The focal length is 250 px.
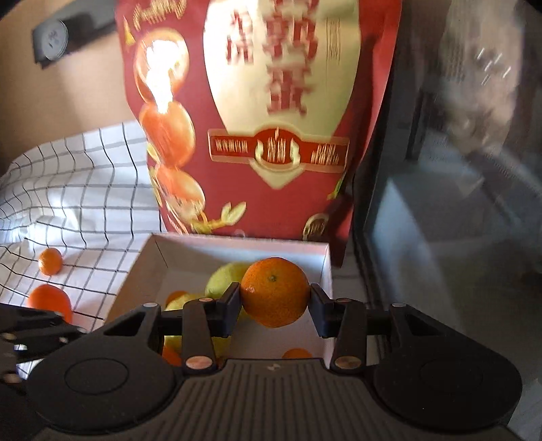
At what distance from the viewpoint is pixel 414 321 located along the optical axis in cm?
7.0

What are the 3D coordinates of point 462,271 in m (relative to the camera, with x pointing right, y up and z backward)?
(0.133, -0.030, -0.140)

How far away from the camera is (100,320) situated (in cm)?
24.3

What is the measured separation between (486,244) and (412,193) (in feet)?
0.29

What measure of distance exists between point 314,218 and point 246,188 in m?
0.07

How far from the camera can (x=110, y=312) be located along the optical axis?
185mm

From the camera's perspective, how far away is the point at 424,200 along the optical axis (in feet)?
0.67

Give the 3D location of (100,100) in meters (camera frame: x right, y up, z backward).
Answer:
(-0.257, 0.190, -0.272)

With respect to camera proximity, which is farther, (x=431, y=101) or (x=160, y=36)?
(x=431, y=101)

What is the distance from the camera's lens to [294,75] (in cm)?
15.9

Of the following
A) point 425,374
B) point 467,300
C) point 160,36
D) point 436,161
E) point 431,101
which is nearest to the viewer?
point 425,374

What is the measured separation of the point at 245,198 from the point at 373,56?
16.8 cm

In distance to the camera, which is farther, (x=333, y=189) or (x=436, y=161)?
(x=436, y=161)

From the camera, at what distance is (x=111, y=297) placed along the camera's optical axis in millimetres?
271

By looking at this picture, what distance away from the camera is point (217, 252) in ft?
0.86

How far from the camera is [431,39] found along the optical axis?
0.15m

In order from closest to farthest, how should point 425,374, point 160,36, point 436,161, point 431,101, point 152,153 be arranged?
point 425,374, point 160,36, point 431,101, point 436,161, point 152,153

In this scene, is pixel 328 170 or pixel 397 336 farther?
pixel 328 170

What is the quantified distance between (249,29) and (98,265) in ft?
1.18

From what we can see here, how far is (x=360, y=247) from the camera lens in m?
0.29

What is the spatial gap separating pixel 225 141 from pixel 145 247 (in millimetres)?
142

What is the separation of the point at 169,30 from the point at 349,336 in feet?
0.82

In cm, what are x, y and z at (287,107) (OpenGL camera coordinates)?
(1.0, 9.1, -17.5)
